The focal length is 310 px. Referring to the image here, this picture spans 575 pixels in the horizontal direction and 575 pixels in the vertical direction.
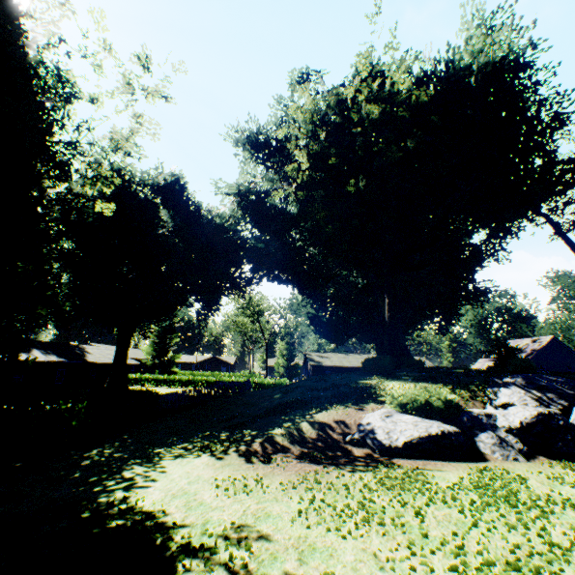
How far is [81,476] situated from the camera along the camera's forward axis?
9.93 meters

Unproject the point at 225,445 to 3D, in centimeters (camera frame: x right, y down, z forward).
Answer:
(-232, 587, 1156)

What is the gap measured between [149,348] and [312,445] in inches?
2486

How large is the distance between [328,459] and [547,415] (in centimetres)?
911

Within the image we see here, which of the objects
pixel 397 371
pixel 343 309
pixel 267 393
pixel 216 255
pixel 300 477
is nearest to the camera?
pixel 300 477

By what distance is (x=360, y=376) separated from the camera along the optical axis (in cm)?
2207

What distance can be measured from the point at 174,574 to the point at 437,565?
4062 mm

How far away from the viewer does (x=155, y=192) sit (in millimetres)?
33013

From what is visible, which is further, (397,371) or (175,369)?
(175,369)

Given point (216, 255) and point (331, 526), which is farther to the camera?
point (216, 255)

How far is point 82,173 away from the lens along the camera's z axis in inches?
1244

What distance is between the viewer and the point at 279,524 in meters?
6.05

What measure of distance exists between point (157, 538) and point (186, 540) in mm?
558

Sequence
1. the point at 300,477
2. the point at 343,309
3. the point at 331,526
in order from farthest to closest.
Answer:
the point at 343,309 > the point at 300,477 > the point at 331,526

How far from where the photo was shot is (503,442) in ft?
39.4

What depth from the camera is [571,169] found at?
22.9 meters

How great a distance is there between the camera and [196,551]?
5130 millimetres

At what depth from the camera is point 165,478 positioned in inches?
339

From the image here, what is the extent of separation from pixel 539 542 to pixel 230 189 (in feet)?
107

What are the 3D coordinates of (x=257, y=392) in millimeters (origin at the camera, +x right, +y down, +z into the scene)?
(-2679, 9306, 27440)

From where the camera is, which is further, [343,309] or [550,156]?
[343,309]

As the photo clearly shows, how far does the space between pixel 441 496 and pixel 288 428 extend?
6195mm

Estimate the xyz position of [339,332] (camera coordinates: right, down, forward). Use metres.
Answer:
(7.32, 6.39, 43.95)
